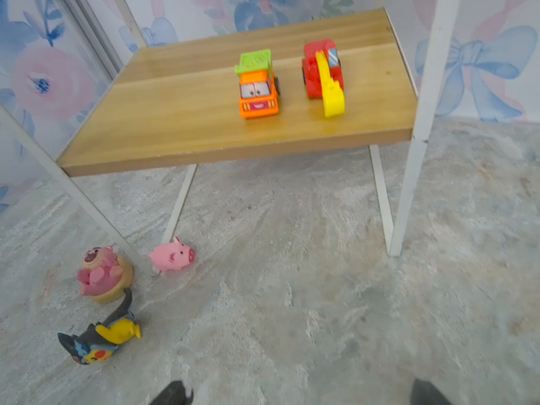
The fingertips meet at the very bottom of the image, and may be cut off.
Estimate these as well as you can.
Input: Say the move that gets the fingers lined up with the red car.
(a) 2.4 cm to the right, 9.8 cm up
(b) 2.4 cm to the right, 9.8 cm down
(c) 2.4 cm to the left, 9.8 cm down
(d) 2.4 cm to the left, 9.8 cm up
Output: a
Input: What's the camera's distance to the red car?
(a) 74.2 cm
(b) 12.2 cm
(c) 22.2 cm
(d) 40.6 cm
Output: c
